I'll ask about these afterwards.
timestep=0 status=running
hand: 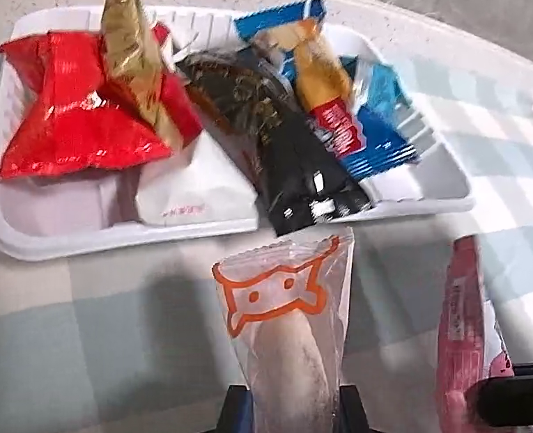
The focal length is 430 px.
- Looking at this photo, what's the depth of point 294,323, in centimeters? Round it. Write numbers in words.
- thirteen centimetres
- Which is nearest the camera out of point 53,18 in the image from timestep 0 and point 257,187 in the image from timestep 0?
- point 257,187 in the image from timestep 0
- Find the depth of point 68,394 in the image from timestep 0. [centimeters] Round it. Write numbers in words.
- sixteen centimetres
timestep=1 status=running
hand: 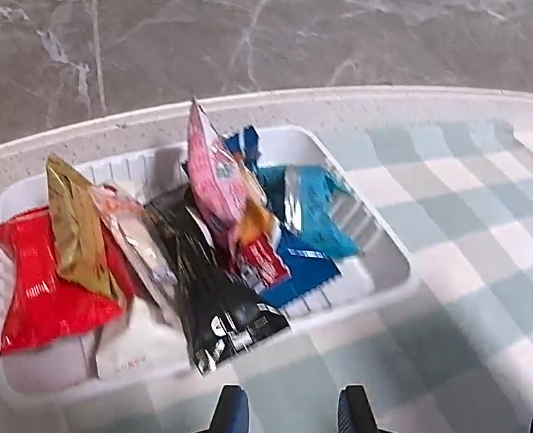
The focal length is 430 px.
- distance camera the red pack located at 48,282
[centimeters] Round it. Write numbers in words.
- twenty-five centimetres
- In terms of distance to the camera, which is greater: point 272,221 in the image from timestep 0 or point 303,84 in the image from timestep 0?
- point 303,84 in the image from timestep 0
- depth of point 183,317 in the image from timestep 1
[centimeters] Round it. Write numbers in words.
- twenty-six centimetres
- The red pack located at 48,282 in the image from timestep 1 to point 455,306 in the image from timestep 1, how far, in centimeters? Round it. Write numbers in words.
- thirty-two centimetres
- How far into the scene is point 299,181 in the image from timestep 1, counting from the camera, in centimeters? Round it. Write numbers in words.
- thirty-five centimetres
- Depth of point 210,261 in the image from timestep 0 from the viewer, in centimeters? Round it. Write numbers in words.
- twenty-two centimetres
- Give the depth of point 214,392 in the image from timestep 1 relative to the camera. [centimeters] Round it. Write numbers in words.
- twenty-six centimetres
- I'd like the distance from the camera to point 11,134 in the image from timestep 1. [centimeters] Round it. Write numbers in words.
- thirty-five centimetres
